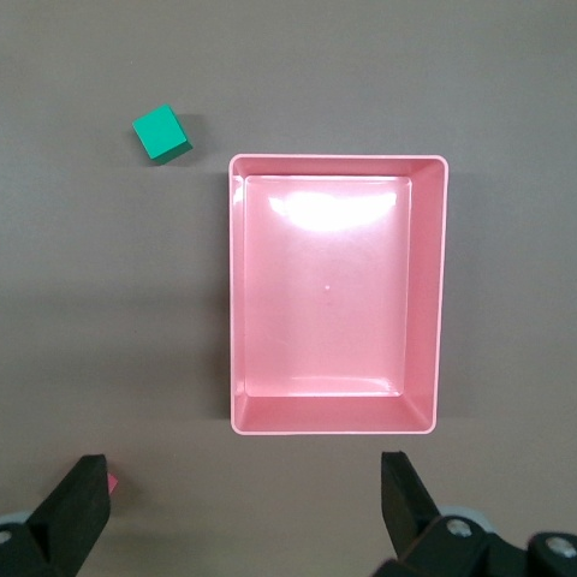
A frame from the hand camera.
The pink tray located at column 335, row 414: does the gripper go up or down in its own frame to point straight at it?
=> You'd move down.
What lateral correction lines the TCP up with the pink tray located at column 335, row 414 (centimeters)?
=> Just about 9.1 centimeters to the right.
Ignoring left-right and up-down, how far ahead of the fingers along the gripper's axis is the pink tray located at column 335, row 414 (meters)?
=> 0.407 meters along the approach axis.
